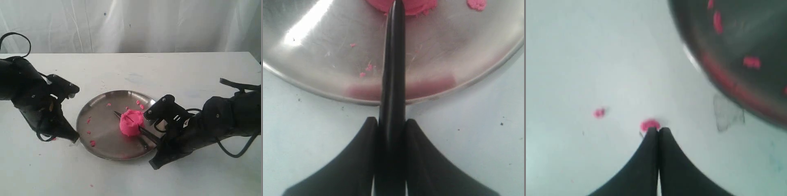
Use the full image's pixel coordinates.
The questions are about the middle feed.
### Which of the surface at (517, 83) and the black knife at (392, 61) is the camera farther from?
The surface at (517, 83)

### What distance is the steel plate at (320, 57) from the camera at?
146 mm

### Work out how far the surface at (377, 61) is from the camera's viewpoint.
148 mm

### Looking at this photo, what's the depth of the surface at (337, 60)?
147 mm

